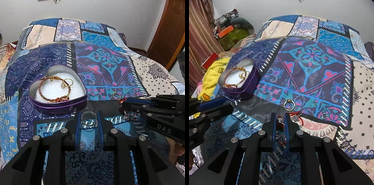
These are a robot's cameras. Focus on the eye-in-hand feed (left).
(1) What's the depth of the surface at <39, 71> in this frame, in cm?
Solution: 19.5
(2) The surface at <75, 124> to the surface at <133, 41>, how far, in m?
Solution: 2.078
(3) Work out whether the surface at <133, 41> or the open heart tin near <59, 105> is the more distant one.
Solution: surface at <133, 41>
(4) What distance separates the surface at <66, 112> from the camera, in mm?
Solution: 148
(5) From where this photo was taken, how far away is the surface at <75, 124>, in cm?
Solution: 9.1
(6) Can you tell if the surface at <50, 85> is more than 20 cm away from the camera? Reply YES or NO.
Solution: NO
